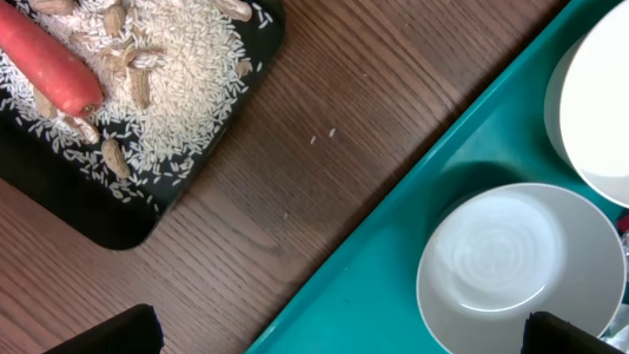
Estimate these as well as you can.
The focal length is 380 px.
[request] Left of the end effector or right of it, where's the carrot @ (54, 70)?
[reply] left
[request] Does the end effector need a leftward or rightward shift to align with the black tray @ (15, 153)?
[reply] left
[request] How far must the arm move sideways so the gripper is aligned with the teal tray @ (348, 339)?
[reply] right by 0.4cm
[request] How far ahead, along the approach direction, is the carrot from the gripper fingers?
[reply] 16.3cm
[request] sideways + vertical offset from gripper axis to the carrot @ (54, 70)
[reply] left by 17.1cm; up by 3.7cm
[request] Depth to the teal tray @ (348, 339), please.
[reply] 28.7cm
